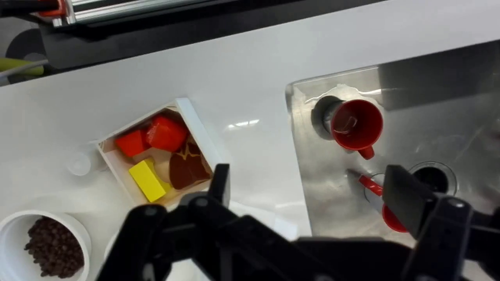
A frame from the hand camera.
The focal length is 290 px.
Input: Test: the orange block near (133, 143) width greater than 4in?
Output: no
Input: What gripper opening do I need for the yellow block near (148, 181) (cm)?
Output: 3.3cm
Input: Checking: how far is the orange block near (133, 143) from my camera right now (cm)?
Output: 41.1cm
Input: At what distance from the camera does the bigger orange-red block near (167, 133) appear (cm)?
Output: 39.6cm
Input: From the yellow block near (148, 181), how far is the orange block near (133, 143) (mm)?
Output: 60mm
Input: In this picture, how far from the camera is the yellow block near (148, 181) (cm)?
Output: 42.3cm
